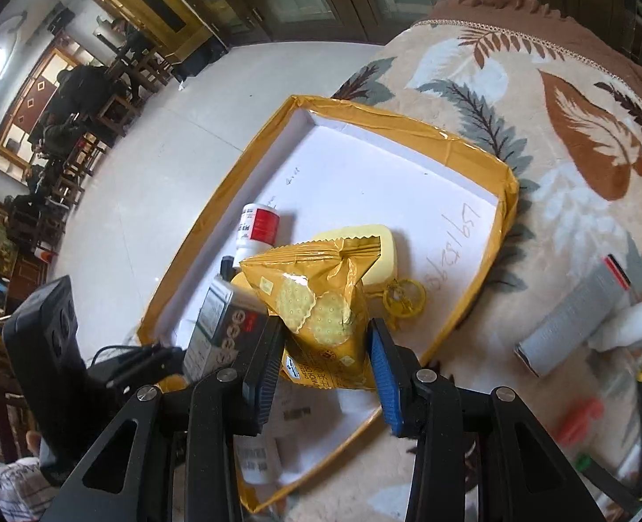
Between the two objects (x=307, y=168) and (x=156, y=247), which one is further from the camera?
(x=156, y=247)

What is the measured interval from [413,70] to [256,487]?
444 mm

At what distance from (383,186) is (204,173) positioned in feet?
3.748

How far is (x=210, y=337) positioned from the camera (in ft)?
0.505

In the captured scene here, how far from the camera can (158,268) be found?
1.091 m

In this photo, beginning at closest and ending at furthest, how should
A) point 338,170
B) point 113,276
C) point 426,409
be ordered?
point 426,409 → point 338,170 → point 113,276

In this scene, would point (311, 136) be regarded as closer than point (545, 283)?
No

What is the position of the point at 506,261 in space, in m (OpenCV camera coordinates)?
(0.130, 0.001, 0.160)

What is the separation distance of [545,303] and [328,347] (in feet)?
0.512

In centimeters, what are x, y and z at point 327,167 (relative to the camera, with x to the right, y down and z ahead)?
(0.6, -8.7, 24.3)

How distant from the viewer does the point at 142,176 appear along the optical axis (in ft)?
5.082

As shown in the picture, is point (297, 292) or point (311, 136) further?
point (311, 136)

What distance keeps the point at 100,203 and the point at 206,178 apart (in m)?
1.839

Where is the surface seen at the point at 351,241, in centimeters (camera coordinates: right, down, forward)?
(1.1, -0.7, 9.8)

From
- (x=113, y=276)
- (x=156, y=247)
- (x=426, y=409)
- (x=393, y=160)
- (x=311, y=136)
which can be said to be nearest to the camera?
(x=426, y=409)

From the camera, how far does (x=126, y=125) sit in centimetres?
238.1

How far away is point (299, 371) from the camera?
0.118 m

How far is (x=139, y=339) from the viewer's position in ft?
0.812

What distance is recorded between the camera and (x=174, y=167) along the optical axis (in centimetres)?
131.9

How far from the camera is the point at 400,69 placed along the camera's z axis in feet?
0.823

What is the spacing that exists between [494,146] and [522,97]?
79 millimetres

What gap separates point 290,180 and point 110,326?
1.644 metres

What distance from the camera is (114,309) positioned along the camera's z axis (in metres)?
1.247
